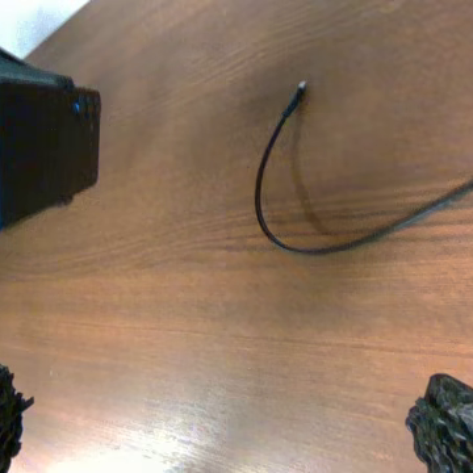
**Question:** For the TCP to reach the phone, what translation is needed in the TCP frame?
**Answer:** Left by 105 mm, up by 29 mm and forward by 171 mm

